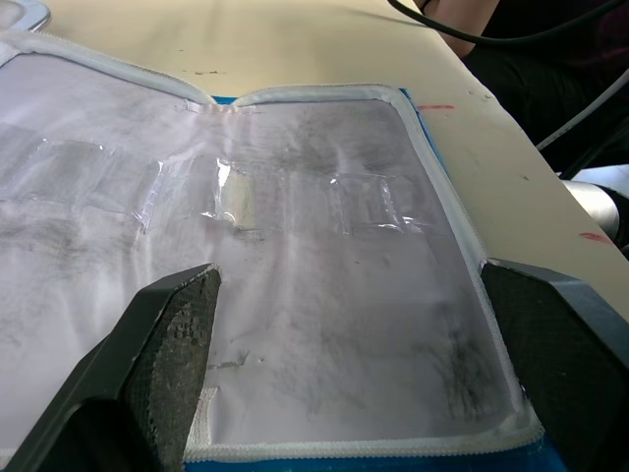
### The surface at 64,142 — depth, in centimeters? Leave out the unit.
13.0

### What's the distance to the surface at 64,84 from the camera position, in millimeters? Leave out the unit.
157

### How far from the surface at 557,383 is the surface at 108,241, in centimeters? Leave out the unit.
11.1

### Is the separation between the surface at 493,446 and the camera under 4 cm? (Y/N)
N

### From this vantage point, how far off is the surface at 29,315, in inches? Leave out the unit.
3.5

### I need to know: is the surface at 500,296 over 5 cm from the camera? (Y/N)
Y

